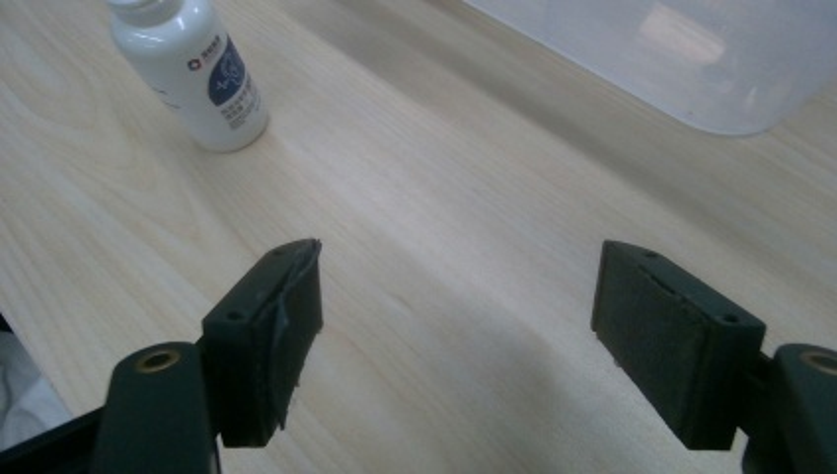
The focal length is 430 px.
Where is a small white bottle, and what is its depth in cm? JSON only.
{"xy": [172, 42], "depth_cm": 12.5}
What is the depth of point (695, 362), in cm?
6.7
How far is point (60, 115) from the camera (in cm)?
18.2
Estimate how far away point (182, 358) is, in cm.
6.2
